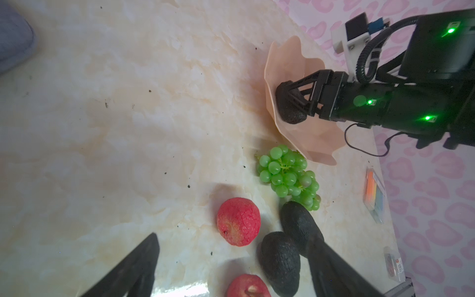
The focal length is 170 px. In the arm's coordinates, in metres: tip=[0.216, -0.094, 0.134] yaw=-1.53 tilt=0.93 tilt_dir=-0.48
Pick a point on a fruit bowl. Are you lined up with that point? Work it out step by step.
Fruit bowl: pixel (315, 136)
Where the gripper would land if lowered vertically: (168, 223)
Offset right in the picture ≈ 0.304 m
Offset up in the picture ≈ 0.156 m
Picture right, in the arm's axes = (cos(yaw), sin(yaw)) = (cos(-1.53), sin(-1.53)) = (0.041, -0.999)
Picture up, in the arm's axes = (-sin(yaw), cos(yaw)) = (0.999, 0.041)
Move = offset right * picture right + offset up * picture up = 0.304 * (0.041, -0.999) + 0.156 * (0.999, 0.041) = (0.168, -0.297) m
New position = tip + move = (0.216, -0.094) + (0.168, -0.297) = (0.384, -0.391) m
Length of the move = sqrt(0.168^2 + (-0.297)^2) = 0.341 m
Lined up (within 0.02 m)? 0.341 >= 0.02, so no
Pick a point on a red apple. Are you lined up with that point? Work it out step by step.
Red apple: pixel (248, 286)
Where the gripper would land if lowered vertically: (168, 223)
Offset right in the picture ≈ 0.091 m
Offset up in the picture ≈ -0.068 m
Picture right, in the arm's axes = (cos(yaw), sin(yaw)) = (cos(-1.53), sin(-1.53)) = (0.041, -0.999)
Picture up, in the arm's axes = (-sin(yaw), cos(yaw)) = (0.999, 0.041)
Move = offset right * picture right + offset up * picture up = 0.091 * (0.041, -0.999) + (-0.068) * (0.999, 0.041) = (-0.064, -0.094) m
New position = tip + move = (0.216, -0.094) + (-0.064, -0.094) = (0.152, -0.188) m
Length of the move = sqrt((-0.064)^2 + (-0.094)^2) = 0.114 m
Lined up (within 0.02 m)? 0.114 >= 0.02, so no
